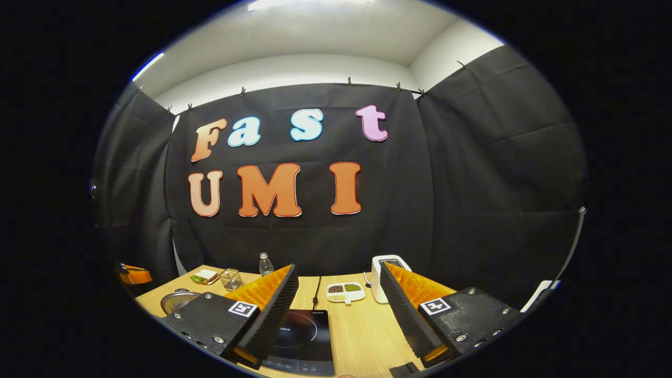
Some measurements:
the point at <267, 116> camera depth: 34.9in
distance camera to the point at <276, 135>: 34.8in
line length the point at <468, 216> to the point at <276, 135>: 47.4in
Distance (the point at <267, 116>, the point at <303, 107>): 9.3in
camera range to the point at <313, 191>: 34.6in
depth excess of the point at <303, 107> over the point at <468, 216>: 8.6in
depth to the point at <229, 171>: 32.8in
